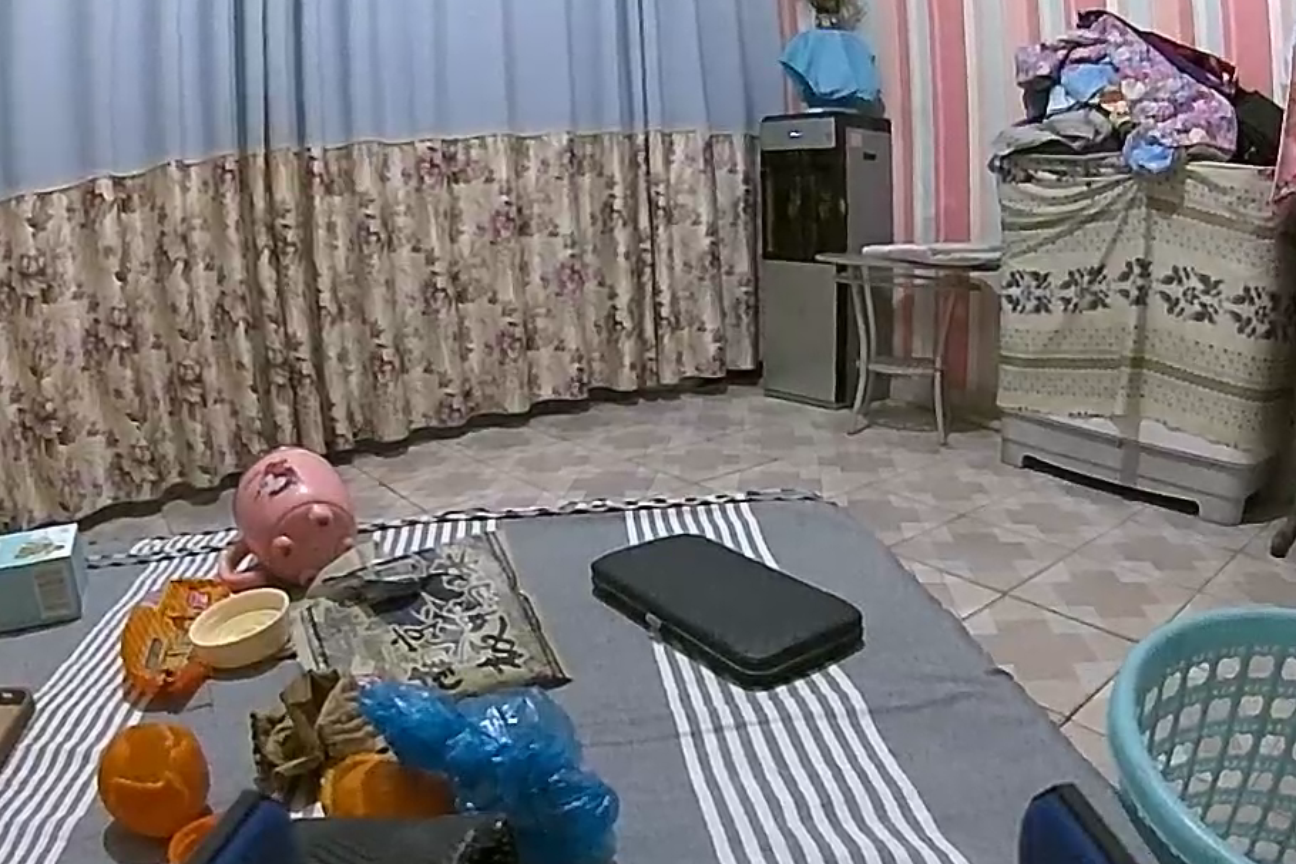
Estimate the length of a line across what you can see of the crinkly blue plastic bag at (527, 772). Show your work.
Real size ≈ 8.3 cm
Edges: (427, 688), (616, 848)
Size in the image = √((616 - 427)² + (848 - 688)²) = 248 px
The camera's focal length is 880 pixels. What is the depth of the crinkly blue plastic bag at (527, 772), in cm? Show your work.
Distance from the camera = focal length × real size / size in the image = 880 × 8.3 / 248 = 29.5 cm
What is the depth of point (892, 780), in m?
0.335
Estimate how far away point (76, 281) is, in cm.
191.8
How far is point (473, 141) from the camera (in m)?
2.517
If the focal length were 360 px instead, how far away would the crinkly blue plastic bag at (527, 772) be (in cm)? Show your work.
Distance from the camera = focal length × real size / size in the image = 360 × 8.3 / 248 = 12.0 cm
